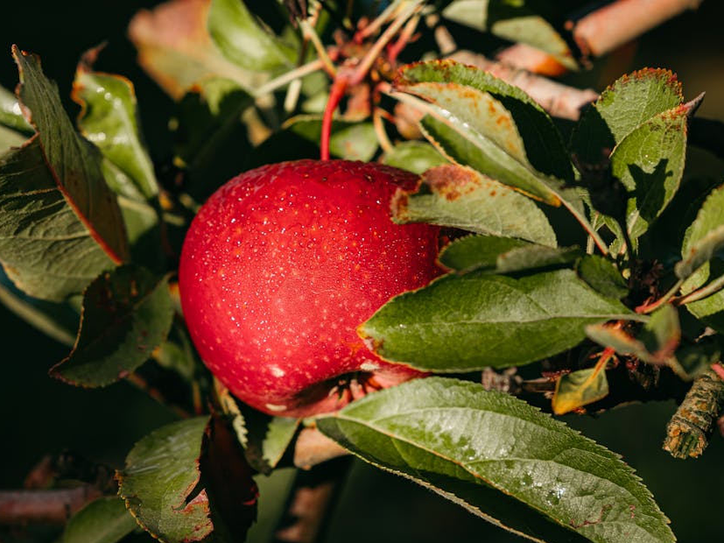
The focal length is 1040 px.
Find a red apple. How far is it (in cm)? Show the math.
Pixel: (301, 282)
Edges: (238, 396), (364, 164)
Size in the image = sqrt((364 - 238)^2 + (396 - 164)^2) = 264 px
Physical size ≈ 7.0 cm
Distance = focal length * physical size / size in the image = 1040 * 7.0 / 264 = 27.6 cm
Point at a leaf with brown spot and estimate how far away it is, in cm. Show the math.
Pixel: (37, 199)
Edges: (13, 50), (79, 292)
Size in the image = sqrt((79 - 13)^2 + (292 - 50)^2) = 251 px
Physical size ≈ 6.8 cm
Distance = focal length * physical size / size in the image = 1040 * 6.8 / 251 = 28.2 cm
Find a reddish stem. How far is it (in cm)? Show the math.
Pixel: (329, 111)
Edges: (319, 158), (342, 71)
Size in the image = sqrt((342 - 319)^2 + (158 - 71)^2) = 90 px
Physical size ≈ 2.8 cm
Distance = focal length * physical size / size in the image = 1040 * 2.8 / 90 = 32.4 cm
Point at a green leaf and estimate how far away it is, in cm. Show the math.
Pixel: (487, 320)
Edges: (361, 334), (636, 315)
Size in the image = sqrt((636 - 361)^2 + (334 - 315)^2) = 276 px
Physical size ≈ 6.5 cm
Distance = focal length * physical size / size in the image = 1040 * 6.5 / 276 = 24.5 cm
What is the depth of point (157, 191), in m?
0.330
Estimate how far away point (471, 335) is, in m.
0.247
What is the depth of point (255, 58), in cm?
35.2
